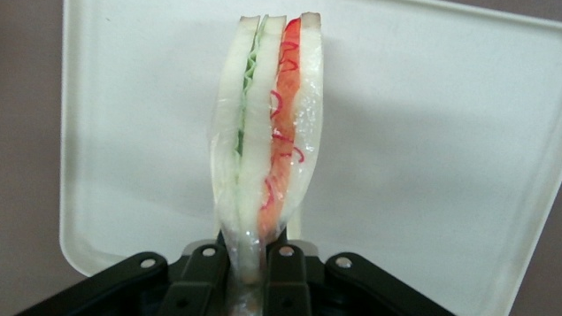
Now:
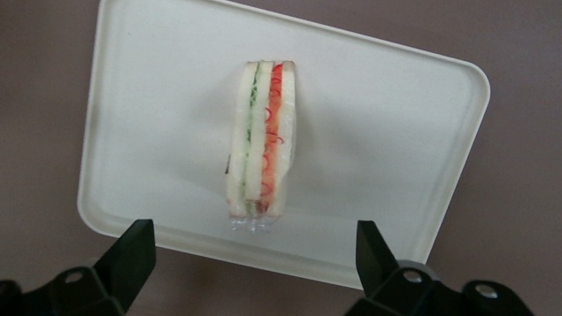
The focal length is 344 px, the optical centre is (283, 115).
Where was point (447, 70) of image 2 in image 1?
[539, 39]
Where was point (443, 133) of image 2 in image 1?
[534, 125]
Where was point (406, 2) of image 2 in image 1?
out of view
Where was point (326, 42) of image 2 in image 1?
[369, 11]
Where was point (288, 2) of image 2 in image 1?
out of view
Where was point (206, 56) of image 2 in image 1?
[210, 41]
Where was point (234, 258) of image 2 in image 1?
hidden
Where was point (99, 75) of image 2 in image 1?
[73, 76]
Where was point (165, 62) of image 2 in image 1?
[157, 53]
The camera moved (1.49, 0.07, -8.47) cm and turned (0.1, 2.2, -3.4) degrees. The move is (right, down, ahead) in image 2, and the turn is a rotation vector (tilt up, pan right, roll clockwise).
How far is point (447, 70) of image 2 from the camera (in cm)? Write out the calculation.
Same point in image 1: (539, 39)
Lens distortion: small
Without the rotation = (539, 39) rotated by (-0.1, -2.2, 3.4) degrees = (523, 56)
Disparity in x = 523 - 447 = 76 px
Pixels from centre = 523 - 283 = 240 px
Depth = (focal length × move right - pixels from centre × move ahead) / disparity = (344 × 1.49 - 240 × (-8.47)) / 76 = (512.56 - (-2032.8)) / 76 = 2545.36 / 76 = 33.5 cm
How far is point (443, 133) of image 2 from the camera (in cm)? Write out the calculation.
Same point in image 1: (534, 125)
Lens distortion: small
Without the rotation = (534, 125) rotated by (-0.1, -2.2, 3.4) degrees = (513, 139)
Disparity in x = 513 - 443 = 70 px
Pixels from centre = 513 - 283 = 230 px
Depth = (focal length × move right - pixels from centre × move ahead) / disparity = (344 × 1.49 - 230 × (-8.47)) / 70 = (512.56 - (-1948.1)) / 70 = 2460.66 / 70 = 35.2 cm
